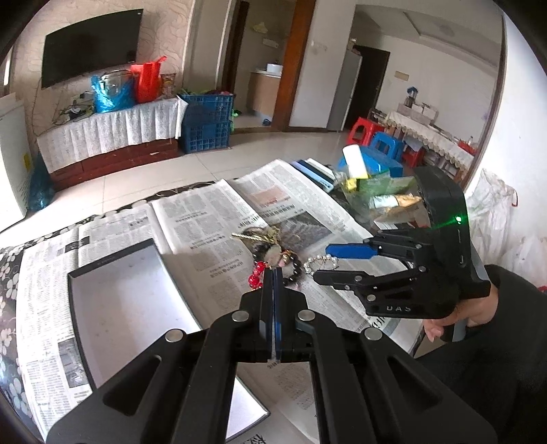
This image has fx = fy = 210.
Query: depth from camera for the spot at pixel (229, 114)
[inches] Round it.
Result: approximately 64 in
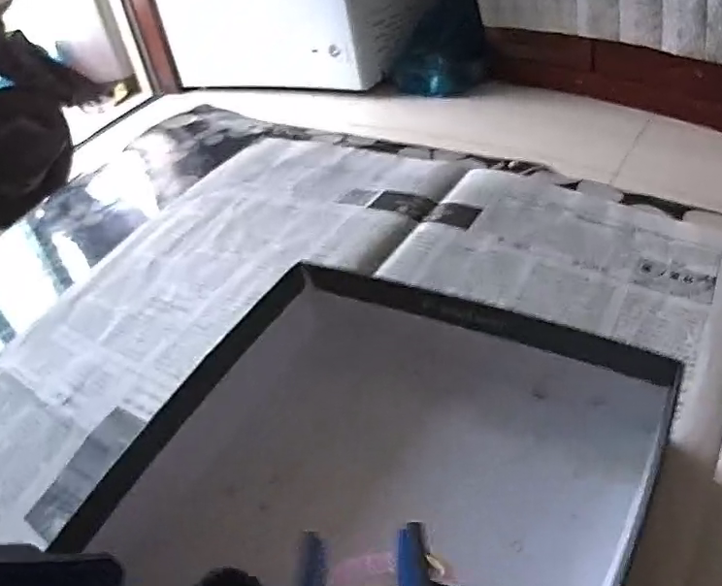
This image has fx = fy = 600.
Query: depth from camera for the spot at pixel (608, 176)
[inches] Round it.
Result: approximately 47 in
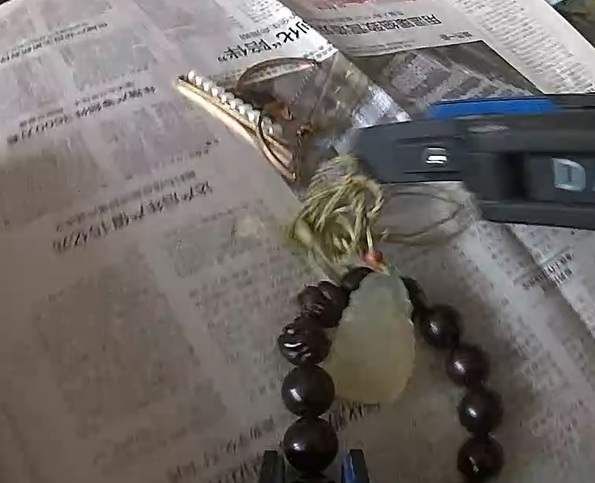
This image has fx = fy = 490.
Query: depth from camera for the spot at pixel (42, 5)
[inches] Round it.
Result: approximately 10 in
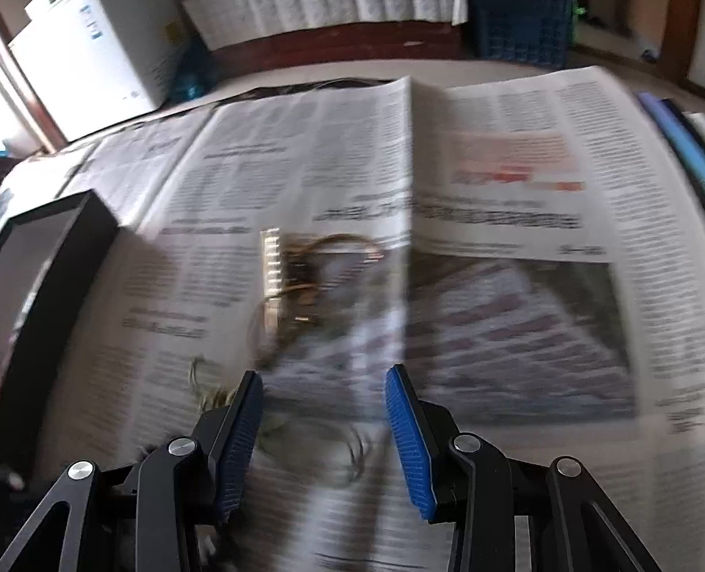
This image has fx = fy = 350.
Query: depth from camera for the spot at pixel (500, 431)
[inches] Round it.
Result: approximately 5 in
